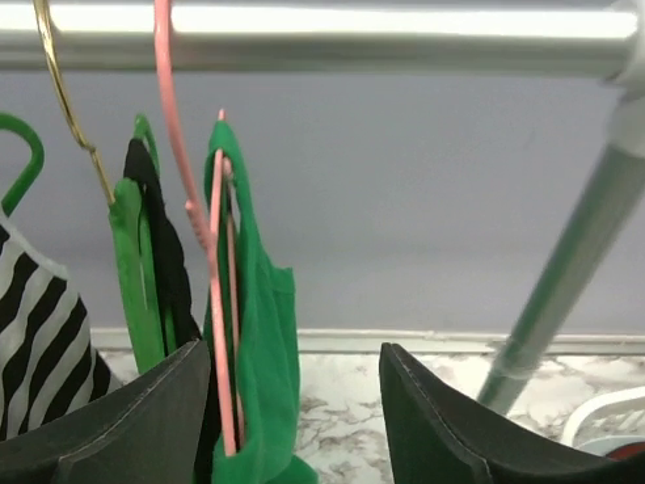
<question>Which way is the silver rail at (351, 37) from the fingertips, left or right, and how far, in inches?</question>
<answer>0.6 in to the right.</answer>
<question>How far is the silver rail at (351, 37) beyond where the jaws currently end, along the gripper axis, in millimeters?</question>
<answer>61 mm.</answer>
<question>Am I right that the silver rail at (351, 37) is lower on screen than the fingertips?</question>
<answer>No.</answer>
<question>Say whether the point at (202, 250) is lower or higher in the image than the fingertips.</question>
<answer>Higher.</answer>
